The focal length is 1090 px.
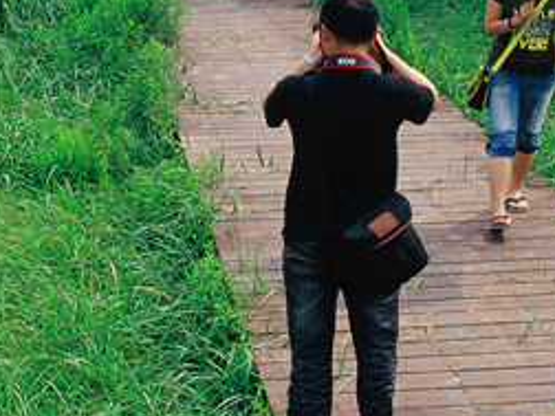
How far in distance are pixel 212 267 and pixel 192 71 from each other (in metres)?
4.46

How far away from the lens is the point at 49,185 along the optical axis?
710 cm

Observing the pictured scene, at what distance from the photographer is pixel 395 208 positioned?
3.80 metres

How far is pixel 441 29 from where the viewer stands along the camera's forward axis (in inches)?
423

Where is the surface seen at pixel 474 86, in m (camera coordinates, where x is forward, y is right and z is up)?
(6.14, 1.07, 0.66)

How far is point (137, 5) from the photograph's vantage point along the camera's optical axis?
10655 millimetres

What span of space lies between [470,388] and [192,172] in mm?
2671

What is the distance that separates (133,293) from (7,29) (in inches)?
216

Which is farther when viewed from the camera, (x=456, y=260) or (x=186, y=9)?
(x=186, y=9)

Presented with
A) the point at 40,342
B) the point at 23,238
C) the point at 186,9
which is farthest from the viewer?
the point at 186,9

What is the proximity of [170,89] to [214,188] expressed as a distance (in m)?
2.11

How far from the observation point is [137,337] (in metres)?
5.18

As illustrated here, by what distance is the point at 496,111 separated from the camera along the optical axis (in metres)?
6.18

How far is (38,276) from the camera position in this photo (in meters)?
5.50

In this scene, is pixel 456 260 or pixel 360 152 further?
pixel 456 260

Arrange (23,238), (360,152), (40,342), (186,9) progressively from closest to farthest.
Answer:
(360,152) < (40,342) < (23,238) < (186,9)

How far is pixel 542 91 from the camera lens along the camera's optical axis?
6.13 m

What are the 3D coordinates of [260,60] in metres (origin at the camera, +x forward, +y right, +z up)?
(10.14, -0.16, 1.37)

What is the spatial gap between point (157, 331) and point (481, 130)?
12.8 feet

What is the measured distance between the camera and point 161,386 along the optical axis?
4.77 metres

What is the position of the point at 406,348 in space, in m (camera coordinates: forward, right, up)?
(5.14, 0.59, -0.65)

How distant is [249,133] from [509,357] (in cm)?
347

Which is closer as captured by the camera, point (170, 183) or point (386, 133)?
point (386, 133)
